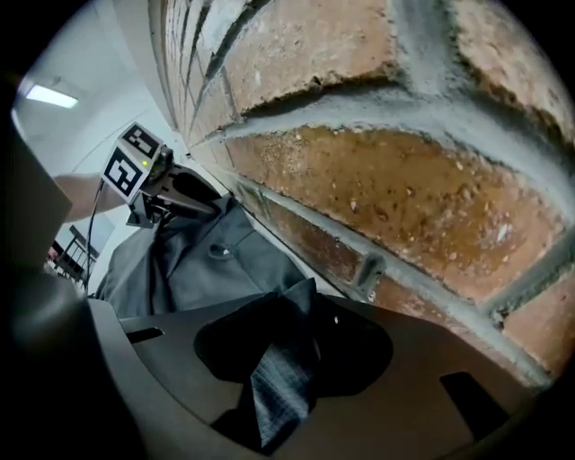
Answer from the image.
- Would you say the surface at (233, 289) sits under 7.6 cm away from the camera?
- No.
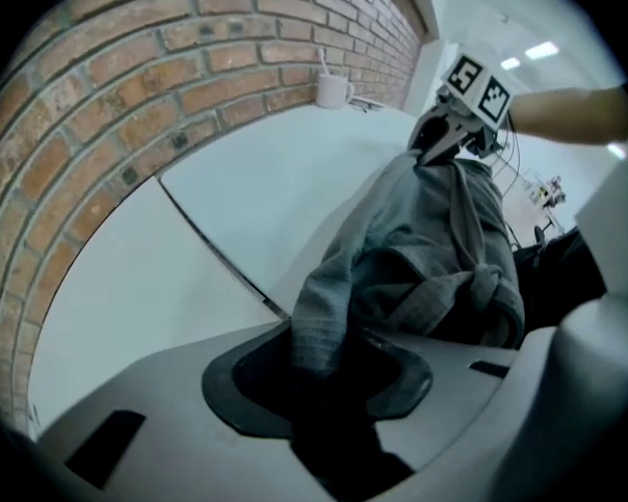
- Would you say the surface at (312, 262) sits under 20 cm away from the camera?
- Yes.
